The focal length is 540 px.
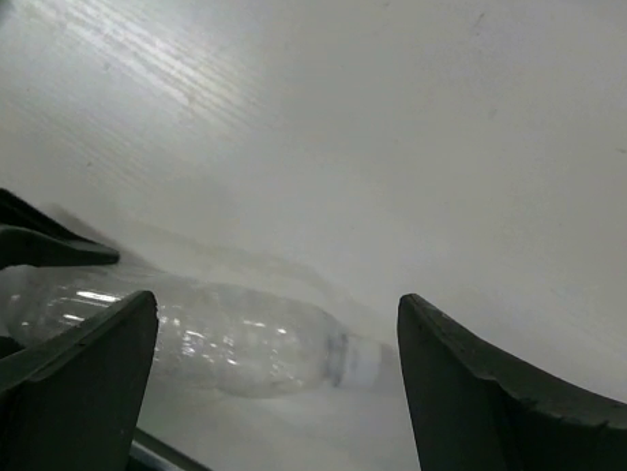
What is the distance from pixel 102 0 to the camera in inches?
12.85

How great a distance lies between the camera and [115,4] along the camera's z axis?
327mm

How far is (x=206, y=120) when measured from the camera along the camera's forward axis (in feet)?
1.098

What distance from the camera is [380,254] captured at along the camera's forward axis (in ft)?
1.130

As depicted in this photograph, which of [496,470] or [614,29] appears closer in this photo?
[496,470]

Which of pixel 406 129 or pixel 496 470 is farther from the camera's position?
pixel 406 129

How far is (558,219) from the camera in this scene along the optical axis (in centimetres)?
34.3

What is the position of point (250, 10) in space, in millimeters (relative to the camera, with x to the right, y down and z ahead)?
(-39, -139, 328)

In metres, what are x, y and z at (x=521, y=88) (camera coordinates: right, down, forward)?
(0.129, -0.091, 0.334)

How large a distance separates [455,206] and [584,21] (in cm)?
13.7

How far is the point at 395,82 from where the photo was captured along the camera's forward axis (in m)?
0.333

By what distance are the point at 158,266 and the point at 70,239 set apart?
0.058 metres

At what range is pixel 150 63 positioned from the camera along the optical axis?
33.1 cm

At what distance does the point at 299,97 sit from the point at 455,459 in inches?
10.68

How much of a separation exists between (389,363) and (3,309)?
257mm

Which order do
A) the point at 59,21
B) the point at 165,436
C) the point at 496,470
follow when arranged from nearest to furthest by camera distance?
the point at 496,470 < the point at 59,21 < the point at 165,436

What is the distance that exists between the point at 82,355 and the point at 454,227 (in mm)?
280

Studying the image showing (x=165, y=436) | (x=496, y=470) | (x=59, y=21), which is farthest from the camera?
(x=165, y=436)

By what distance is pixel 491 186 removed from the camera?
340 millimetres

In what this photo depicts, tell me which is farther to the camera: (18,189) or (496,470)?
(18,189)

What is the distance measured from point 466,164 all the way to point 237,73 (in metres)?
0.154

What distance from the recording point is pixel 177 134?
0.335 meters

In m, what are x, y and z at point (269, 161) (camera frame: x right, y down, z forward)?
(-0.028, -0.046, 0.338)
